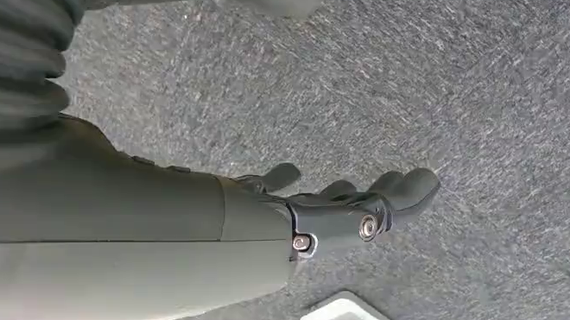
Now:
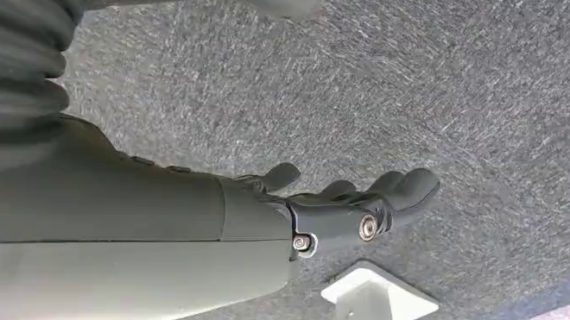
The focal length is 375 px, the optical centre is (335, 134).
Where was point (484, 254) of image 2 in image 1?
[466, 296]
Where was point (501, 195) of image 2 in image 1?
[487, 240]
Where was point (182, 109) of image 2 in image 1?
[180, 127]
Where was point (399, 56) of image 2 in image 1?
[398, 98]
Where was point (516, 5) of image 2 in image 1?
[513, 63]
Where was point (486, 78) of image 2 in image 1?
[480, 127]
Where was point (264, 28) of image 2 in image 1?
[269, 59]
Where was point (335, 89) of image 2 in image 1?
[333, 123]
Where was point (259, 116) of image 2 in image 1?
[256, 141]
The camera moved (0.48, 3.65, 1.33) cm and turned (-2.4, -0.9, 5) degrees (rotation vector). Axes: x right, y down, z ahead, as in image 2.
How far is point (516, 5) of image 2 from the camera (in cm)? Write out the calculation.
Same point in image 1: (513, 63)
Lens distortion: small
Without the rotation = (513, 63) rotated by (2.4, 0.9, -5) degrees = (514, 30)
Disparity in y = 30 - 5 = 25 px
Pixels from centre = 30 - 134 = -104 px
Depth = (focal length · move down - pixels from centre · move ahead) / disparity = (375 · 3.65 - (-104) · 1.33) / 25 = (1368.75 - (-138.32)) / 25 = 1507.07 / 25 = 60.3 cm
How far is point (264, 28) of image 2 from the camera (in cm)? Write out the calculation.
Same point in image 1: (269, 59)
Lens distortion: small
Without the rotation = (269, 59) rotated by (2.4, 0.9, -5) degrees = (267, 49)
Disparity in y = 49 - 28 = 21 px
Pixels from centre = 49 - 134 = -85 px
Depth = (focal length · move down - pixels from centre · move ahead) / disparity = (375 · 3.65 - (-85) · 1.33) / 21 = (1368.75 - (-113.05)) / 21 = 1481.8 / 21 = 70.6 cm
